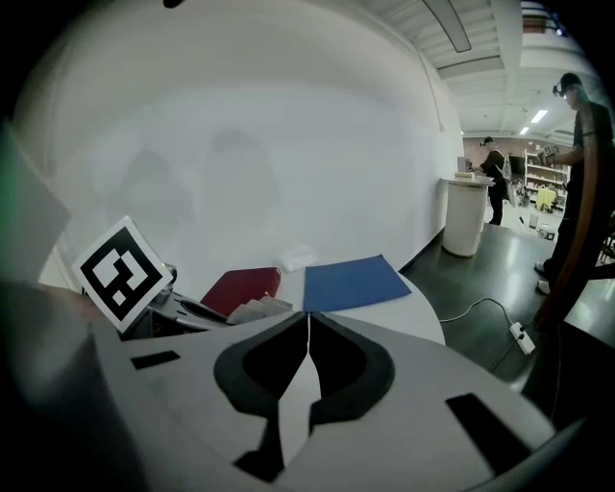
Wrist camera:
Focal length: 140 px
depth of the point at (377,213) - 79.2 cm.
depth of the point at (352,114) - 56.2 cm.
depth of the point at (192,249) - 41.9 cm.
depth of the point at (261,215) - 50.6 cm.
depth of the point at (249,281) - 32.3 cm.
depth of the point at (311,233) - 62.0 cm.
